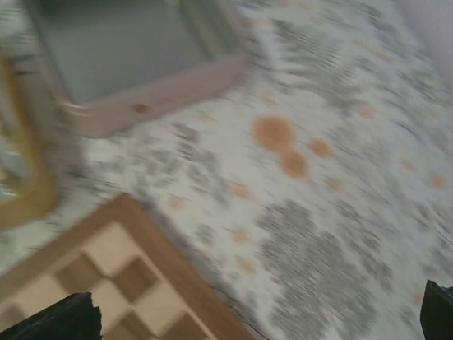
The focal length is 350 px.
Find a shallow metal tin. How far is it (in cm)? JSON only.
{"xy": [142, 42], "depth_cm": 39.4}
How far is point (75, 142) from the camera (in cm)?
34.0
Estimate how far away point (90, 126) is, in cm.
32.4
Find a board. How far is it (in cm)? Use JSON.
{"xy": [176, 337], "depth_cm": 27.9}
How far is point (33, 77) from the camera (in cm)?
35.2
